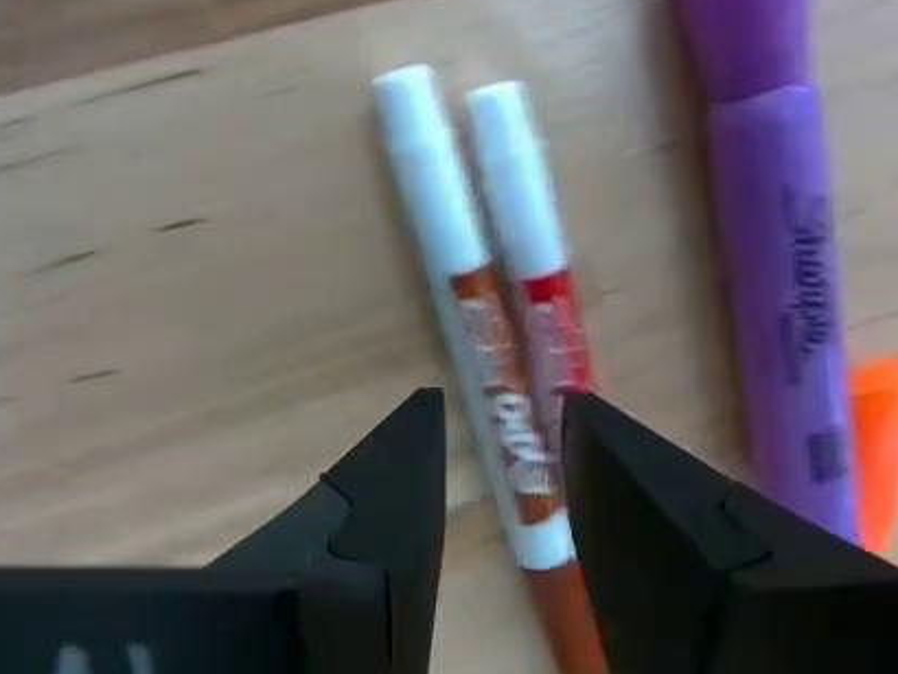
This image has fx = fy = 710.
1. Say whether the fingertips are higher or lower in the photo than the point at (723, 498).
higher
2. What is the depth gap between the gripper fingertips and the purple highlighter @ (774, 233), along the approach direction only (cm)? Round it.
2
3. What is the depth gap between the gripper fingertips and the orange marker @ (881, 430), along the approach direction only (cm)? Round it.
3
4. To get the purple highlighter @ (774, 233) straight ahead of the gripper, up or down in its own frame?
up
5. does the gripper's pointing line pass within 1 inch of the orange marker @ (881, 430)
nope
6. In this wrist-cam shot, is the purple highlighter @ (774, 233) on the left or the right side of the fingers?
right
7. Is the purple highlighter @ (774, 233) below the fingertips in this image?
nope
